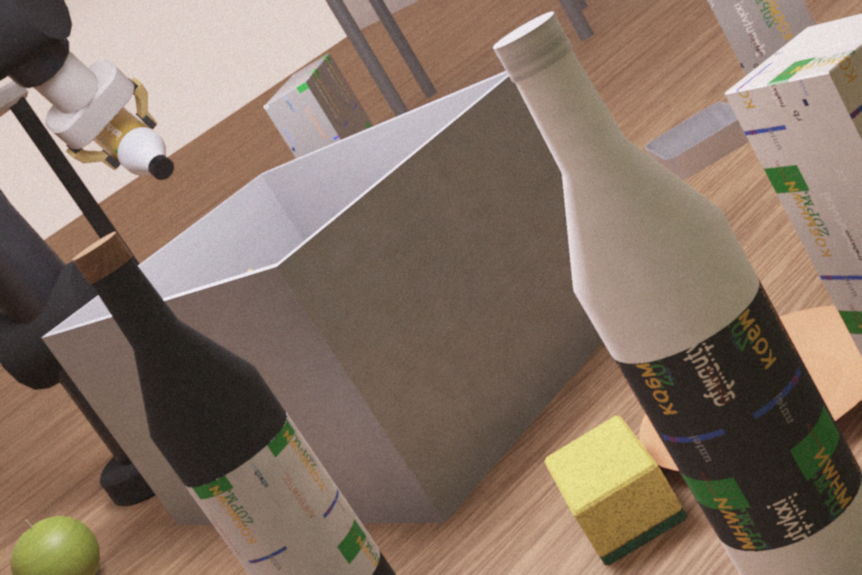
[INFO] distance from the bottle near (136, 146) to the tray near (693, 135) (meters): 0.69
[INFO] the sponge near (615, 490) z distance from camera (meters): 0.70
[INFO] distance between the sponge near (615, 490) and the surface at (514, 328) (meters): 0.26
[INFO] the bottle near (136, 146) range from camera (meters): 1.57
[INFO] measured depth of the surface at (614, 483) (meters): 0.71
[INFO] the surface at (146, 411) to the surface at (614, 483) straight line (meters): 0.28
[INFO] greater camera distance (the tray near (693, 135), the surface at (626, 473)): tray near (693, 135)
